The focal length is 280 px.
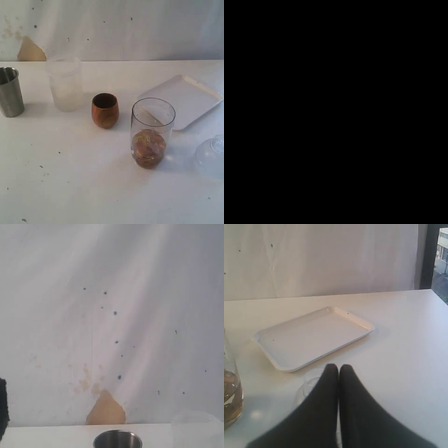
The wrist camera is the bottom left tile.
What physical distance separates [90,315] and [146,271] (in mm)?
195

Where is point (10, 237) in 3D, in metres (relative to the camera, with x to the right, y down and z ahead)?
(-0.264, -0.257, 0.728)

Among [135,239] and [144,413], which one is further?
[144,413]

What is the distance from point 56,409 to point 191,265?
21.79 inches

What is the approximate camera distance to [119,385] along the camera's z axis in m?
0.82

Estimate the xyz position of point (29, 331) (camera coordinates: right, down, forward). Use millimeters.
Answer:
(-227, -12, 783)

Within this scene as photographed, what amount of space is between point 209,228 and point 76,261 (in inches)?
14.50

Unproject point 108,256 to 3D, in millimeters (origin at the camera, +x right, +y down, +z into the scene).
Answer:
(-8, -215, 749)

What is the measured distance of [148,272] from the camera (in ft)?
2.50

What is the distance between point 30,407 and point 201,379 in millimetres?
498

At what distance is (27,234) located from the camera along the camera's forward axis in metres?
0.73

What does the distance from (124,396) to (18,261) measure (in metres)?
0.47

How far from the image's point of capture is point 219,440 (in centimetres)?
54.6

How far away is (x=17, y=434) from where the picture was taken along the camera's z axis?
79.1 cm

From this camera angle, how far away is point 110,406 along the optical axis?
2.743 feet

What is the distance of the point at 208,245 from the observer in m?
0.75

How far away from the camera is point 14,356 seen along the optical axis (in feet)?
2.61

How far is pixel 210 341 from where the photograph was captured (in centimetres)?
81.0

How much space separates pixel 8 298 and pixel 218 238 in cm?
58.4

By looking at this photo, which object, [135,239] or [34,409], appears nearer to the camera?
[135,239]
